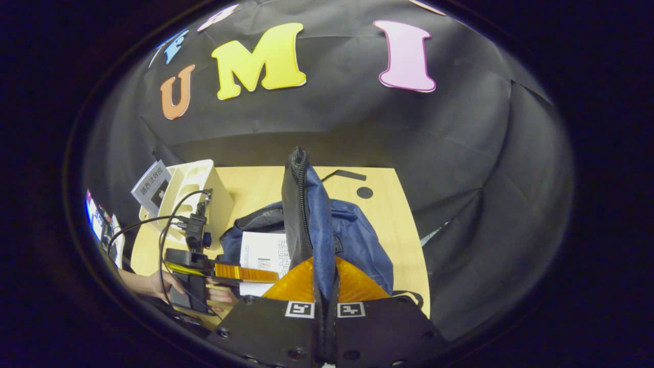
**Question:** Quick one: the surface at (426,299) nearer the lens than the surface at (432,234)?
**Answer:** Yes.

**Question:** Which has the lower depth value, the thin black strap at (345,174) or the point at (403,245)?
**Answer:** The point at (403,245).

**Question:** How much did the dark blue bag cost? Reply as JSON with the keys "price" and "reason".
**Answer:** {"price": null, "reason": "I can't tell what the bag cost from what I see."}

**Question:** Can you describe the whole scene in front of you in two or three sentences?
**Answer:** I'm looking through a fisheye lens at a pale wooden table with a dark blue bag, a printed white sheet and a cream-coloured container on it. A gripper with orange fingers is in front of me, and a person's hand is at the left near another device with an orange finger and black cables. Behind the table hangs black fabric decorated with large colourful letters.

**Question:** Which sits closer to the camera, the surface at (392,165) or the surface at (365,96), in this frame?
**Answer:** The surface at (365,96).

